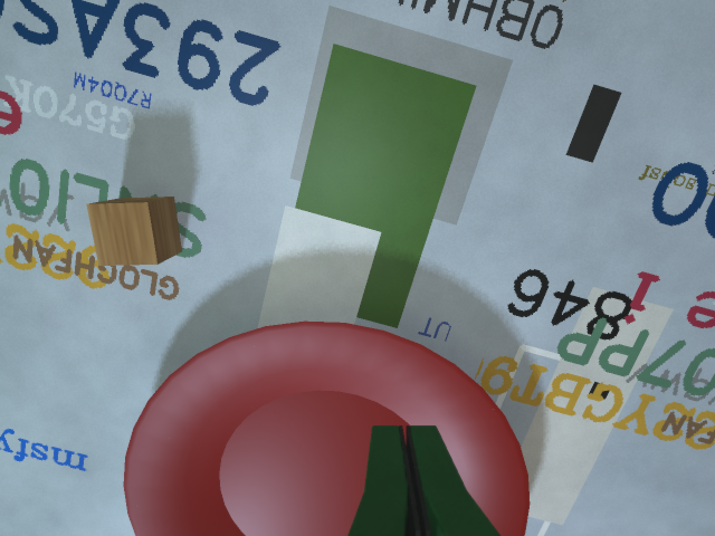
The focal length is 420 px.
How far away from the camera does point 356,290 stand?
0.714 ft

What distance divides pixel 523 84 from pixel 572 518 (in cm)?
24.6

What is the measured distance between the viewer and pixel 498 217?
0.673 feet

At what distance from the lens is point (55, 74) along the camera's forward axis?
7.68 inches

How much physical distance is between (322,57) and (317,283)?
0.349 ft

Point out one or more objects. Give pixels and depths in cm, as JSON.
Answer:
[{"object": "block", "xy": [134, 230], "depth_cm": 18.7}, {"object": "plate", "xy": [306, 433], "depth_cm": 23.7}]

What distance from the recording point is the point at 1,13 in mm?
189

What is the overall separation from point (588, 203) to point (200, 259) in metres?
0.194

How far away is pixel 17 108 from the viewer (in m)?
0.200

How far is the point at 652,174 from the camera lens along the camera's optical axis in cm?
19.8

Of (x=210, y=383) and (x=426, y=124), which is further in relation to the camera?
(x=210, y=383)

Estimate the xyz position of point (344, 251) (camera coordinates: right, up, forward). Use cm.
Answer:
(-0.6, 0.8, 21.2)

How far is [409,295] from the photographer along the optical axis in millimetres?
217

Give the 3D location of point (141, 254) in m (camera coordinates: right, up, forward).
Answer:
(-0.097, 0.006, 0.190)

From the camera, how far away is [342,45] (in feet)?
0.616

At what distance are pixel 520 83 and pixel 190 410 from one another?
230mm

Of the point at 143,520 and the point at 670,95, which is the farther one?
the point at 143,520

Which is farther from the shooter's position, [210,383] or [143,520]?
[143,520]
